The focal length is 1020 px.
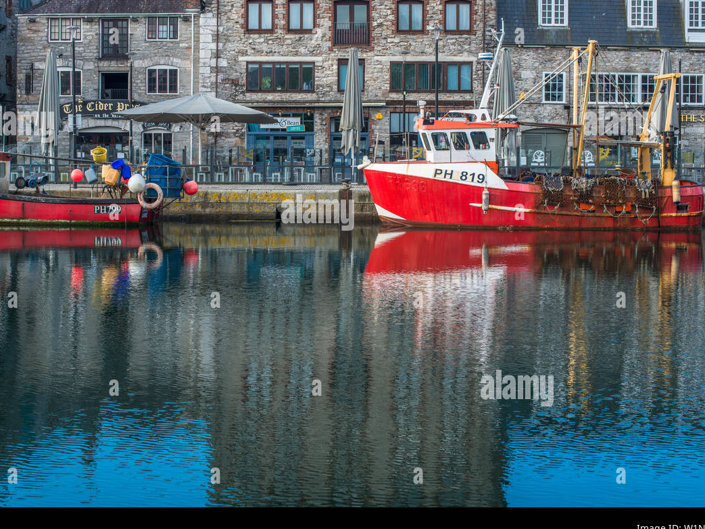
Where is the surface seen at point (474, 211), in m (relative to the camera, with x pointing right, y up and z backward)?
(3.65, 1.59, -30.54)

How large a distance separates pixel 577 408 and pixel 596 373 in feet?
5.34

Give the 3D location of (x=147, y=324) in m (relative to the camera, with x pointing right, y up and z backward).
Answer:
(-2.86, -0.84, -14.16)

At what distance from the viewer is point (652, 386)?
10.7 m

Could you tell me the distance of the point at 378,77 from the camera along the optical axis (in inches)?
1817

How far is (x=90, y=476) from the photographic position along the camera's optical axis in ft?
25.4

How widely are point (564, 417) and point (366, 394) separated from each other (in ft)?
6.36

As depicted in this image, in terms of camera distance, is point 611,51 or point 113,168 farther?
point 611,51

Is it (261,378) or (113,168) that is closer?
(261,378)

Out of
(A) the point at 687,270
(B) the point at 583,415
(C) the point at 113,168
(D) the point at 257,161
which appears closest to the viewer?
(B) the point at 583,415

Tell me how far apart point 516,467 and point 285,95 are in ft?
129

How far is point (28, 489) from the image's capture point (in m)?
7.49

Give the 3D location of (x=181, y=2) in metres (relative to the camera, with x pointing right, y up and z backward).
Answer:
(-8.05, 12.33, -47.45)

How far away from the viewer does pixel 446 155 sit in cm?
3087

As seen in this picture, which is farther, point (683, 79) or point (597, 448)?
point (683, 79)

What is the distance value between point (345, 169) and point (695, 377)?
2786 cm

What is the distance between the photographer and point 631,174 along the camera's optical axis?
105ft

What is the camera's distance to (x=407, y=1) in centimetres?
4607

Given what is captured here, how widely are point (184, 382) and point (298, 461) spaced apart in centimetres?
290

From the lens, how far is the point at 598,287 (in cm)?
1825

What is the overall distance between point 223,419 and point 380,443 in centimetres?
160

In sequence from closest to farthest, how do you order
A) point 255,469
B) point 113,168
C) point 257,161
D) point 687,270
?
point 255,469
point 687,270
point 113,168
point 257,161
